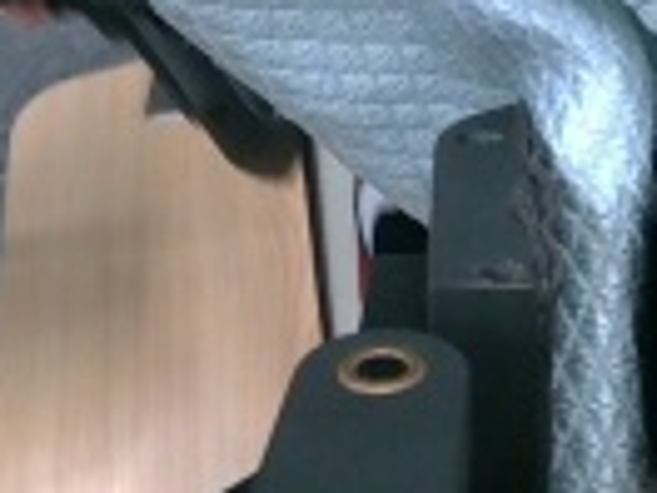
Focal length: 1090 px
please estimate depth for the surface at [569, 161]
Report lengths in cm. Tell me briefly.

The surface at [569, 161] appears at a camera distance of 8.7cm.

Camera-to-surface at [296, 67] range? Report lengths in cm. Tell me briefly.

The surface at [296, 67] sits 10.3cm from the camera.

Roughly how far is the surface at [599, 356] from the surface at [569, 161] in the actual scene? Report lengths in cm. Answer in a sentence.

The direct distance between the surface at [599, 356] and the surface at [569, 161] works out to 1.6cm.

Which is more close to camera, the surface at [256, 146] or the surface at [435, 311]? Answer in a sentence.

In the comparison between the surface at [256, 146] and the surface at [435, 311], the closer to the camera is the surface at [435, 311].

